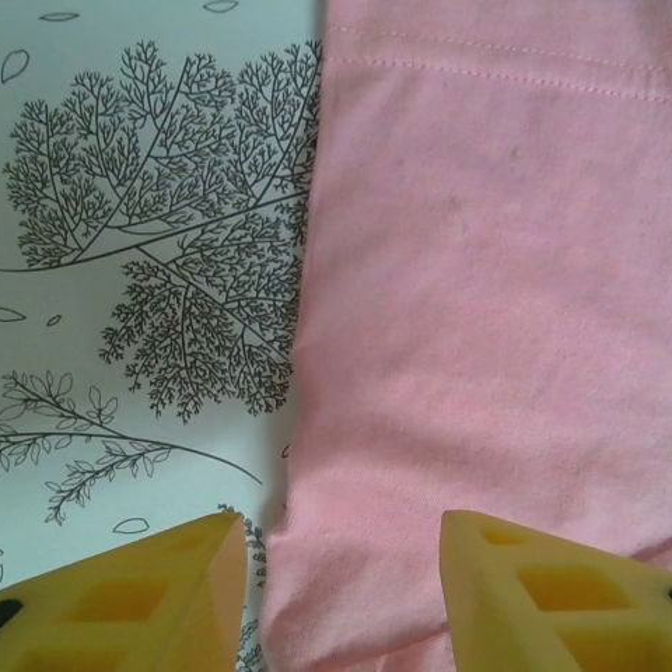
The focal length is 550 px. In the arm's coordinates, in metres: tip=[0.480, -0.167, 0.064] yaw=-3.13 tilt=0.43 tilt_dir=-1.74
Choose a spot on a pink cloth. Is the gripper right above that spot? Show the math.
Pink cloth: pixel (535, 346)
Where the gripper would land: (328, 469)
Offset right in the image ~ 0.052 m
Offset up in the image ~ 0.030 m
Image right, in the arm's axes = (cos(yaw), sin(yaw)) = (cos(-3.13), sin(-3.13)) = (-1.000, -0.012)
Image up, in the arm's axes = (-sin(yaw), cos(yaw)) = (0.012, -1.000)
Move = offset right * image right + offset up * image up = 0.052 * (-1.000, -0.012) + 0.030 * (0.012, -1.000) = (-0.052, -0.031) m
Target = tip + move = (0.480, -0.167) + (-0.052, -0.031) = (0.428, -0.198) m
Length of the move = sqrt((-0.052)**2 + (-0.031)**2) = 0.061 m
Lined up (within 0.02 m)? 0.061 >= 0.02, so no
